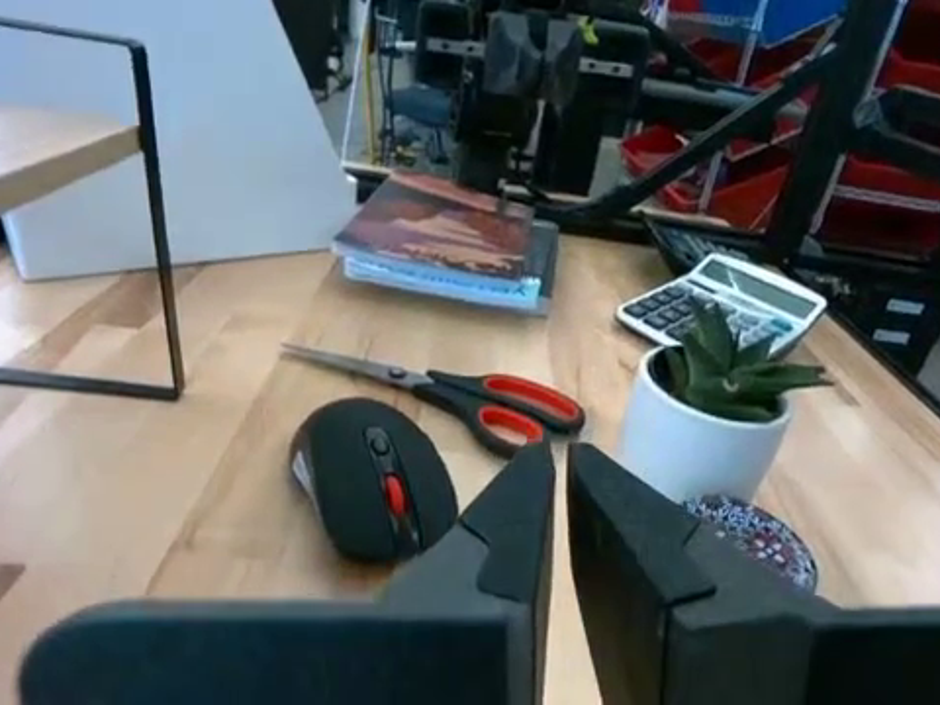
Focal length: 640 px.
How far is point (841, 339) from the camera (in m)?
0.58
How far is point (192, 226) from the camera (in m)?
0.48
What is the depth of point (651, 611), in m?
0.06
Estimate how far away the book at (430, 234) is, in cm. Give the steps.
Actual span: about 17.9 cm
Edge pixels: (353, 220), (555, 259)
Span in pixels = sqrt((555 - 353)^2 + (259 - 220)^2) = 206 px
Distance from the camera = focal length * actual span / span in pixels = 640 * 17.9 / 206 = 55.6 cm
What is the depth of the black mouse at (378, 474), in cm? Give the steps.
Actual span: about 5.9 cm
Edge pixels: (318, 512), (430, 443)
Span in pixels = sqrt((430 - 318)^2 + (512 - 443)^2) = 132 px
Distance from the camera = focal length * actual span / span in pixels = 640 * 5.9 / 132 = 28.6 cm
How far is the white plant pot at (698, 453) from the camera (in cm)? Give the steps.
Actual span: about 7.1 cm
Edge pixels: (627, 408), (769, 469)
Span in pixels = sqrt((769 - 627)^2 + (469 - 408)^2) = 155 px
Distance from the camera = focal length * actual span / span in pixels = 640 * 7.1 / 155 = 29.3 cm
